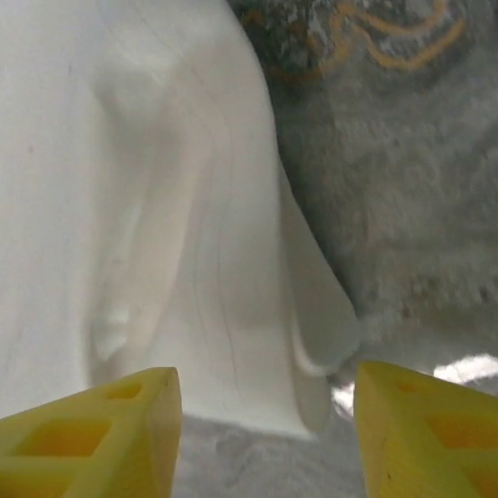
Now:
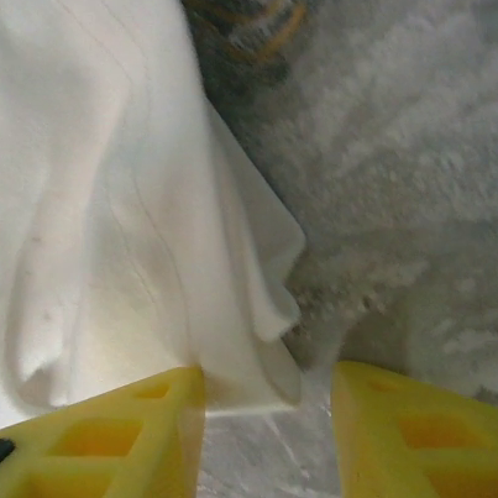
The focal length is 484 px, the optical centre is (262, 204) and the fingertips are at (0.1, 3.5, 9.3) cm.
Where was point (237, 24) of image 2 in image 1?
[391, 33]
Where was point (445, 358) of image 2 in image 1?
out of view
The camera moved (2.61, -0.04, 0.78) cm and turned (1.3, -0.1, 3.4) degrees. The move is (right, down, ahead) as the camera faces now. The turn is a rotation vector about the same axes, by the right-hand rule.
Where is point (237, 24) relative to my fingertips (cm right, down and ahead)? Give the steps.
Match in image 1: (391, 33)
Lens distortion: small
Corrected for the turn = (391, 33) rotated by (-1.3, 0.1, -3.4) degrees = (381, 38)
Shift in x = 381 − 237 = 144 px
Pixels from centre = 381 − 262 = 119 px
Depth = (focal length × move right − pixels from centre × move ahead) / shift = (484 × 2.61 − 119 × 0.78) / 144 = (1263.24 − 92.82) / 144 = 1170.42 / 144 = 8.1 cm
Right of the camera = (x − centre x) × depth / focal length = (237 − 262) × 8.1 / 484 = -0.4 cm
Down from the camera = (y − centre y) × depth / focal length = (24 − 204) × 8.1 / 484 = -3.0 cm
From the fingertips = (right, down, depth) − fingertips = (-0.4, -3.0, 8.1) − (0.1, 3.5, 9.3) = (-0.5, -6.5, -1.2) cm
If I closed now, would that point be between the fingertips? no
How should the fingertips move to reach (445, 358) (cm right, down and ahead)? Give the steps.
Match in image 1: out of view, so can't triangulate
Estimated depth ≈ 8.2 cm
Right of the camera = (x − centre x) × depth / focal length = (445 − 262) × 8.2 / 484 = 3.1 cm
Down from the camera = (y − centre y) × depth / focal length = (358 − 204) × 8.2 / 484 = 2.6 cm
From the fingertips = (right, down, depth) − fingertips = (3.1, 2.6, 8.2) − (0.1, 3.5, 9.3) = (3.0, -0.9, -1.1) cm
If I closed now, would that point be between the fingertips? maybe
